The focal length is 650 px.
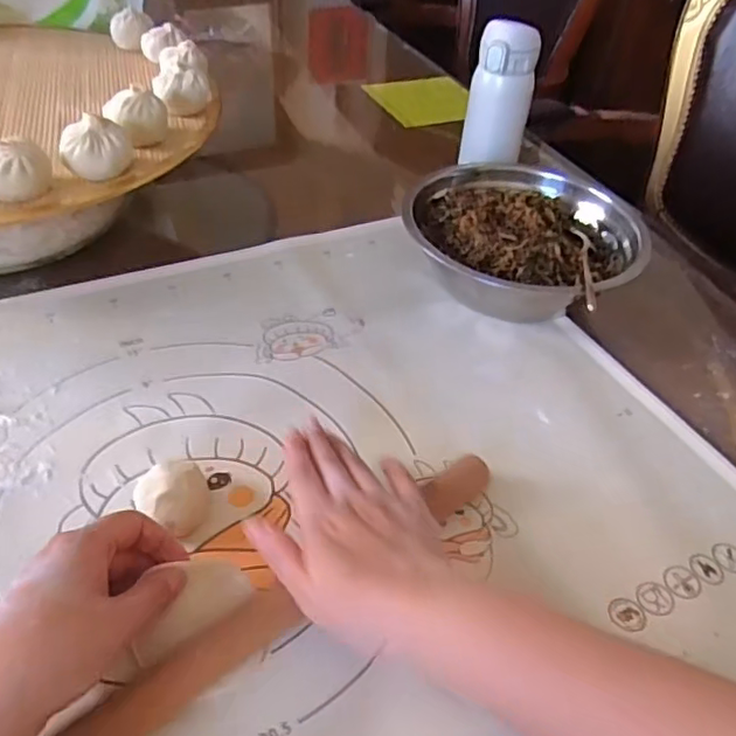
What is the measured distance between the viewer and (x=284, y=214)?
0.68 meters

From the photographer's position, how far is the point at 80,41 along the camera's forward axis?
2.108 feet

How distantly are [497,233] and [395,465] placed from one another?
0.765ft

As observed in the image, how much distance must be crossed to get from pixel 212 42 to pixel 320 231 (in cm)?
53.8

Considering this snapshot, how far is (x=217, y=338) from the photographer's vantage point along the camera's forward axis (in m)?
0.53

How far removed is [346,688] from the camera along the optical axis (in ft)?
1.10

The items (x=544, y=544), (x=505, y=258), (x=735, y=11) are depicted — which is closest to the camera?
(x=544, y=544)

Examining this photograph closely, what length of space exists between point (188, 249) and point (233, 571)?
610 millimetres

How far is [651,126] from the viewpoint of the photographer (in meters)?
1.17

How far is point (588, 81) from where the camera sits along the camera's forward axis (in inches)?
81.38

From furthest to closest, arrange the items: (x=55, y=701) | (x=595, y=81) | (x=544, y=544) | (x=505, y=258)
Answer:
(x=595, y=81) → (x=505, y=258) → (x=544, y=544) → (x=55, y=701)

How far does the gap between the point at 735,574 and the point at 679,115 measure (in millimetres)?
981

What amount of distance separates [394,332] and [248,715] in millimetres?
306

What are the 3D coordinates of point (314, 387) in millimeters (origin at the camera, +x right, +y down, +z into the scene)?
(-40, 14, 486)

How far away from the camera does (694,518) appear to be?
1.397ft

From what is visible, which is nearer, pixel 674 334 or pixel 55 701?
pixel 55 701

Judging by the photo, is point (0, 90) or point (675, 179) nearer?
point (0, 90)

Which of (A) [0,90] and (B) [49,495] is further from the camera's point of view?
(A) [0,90]

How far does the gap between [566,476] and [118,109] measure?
41.2 centimetres

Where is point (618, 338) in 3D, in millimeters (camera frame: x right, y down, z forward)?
(209, -25, 544)

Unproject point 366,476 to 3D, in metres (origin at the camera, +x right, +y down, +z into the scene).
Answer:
(-0.001, 0.063, 0.381)

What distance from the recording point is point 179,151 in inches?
19.73

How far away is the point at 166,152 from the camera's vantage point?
19.53 inches
